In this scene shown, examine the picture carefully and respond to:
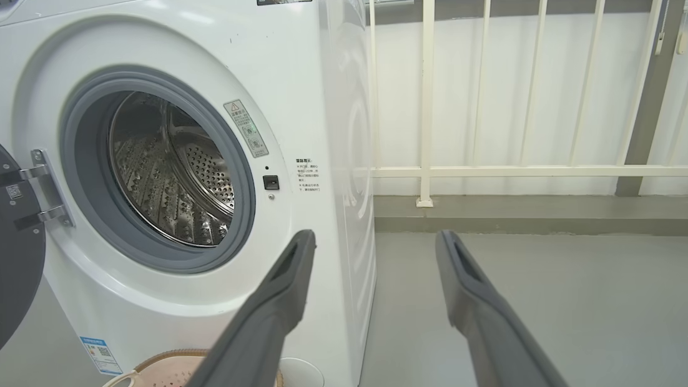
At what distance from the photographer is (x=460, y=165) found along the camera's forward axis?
4.106 feet

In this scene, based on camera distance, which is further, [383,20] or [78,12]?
[383,20]

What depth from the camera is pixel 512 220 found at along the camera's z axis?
113.8 cm

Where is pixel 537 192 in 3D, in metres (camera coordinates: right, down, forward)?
(0.845, -0.004, 1.280)

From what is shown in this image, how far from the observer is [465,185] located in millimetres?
1320

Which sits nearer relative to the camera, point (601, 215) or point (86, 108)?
point (86, 108)

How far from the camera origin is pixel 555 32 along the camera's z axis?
40.39 inches

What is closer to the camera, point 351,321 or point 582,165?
point 351,321

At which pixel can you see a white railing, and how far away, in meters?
(428,89), 1.050 meters

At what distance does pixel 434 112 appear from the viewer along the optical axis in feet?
3.918

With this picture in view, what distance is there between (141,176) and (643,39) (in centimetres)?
163.4

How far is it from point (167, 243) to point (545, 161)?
1.317m

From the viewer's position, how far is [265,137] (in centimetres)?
42.7

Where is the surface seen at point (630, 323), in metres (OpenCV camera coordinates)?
(0.700, 0.318, 0.683)

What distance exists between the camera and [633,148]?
108.2 centimetres

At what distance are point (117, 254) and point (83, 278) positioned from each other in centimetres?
8.7

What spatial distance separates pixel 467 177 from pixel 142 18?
1.229 m

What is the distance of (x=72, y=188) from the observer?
523 millimetres
